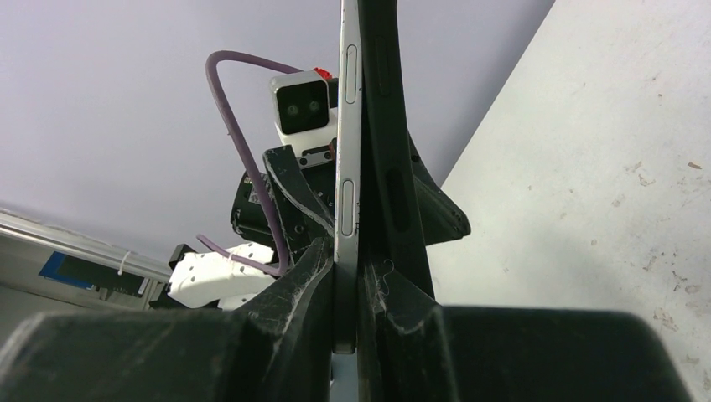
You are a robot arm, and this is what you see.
How far off is the point at [198, 262] from whoever took this picture?
A: 0.48m
B: 0.28m
-> A
0.96m — is the point at [537, 286] closer than that to the camera?
A: Yes
B: No
-> A
Camera-to-point at [600, 122] range?
A: 0.14m
B: 0.24m
C: 0.08m
D: 0.44m
-> D
What distance is the point at [413, 59] from the camera at?
A: 0.33m
B: 0.68m
C: 0.16m
D: 1.41m
-> B
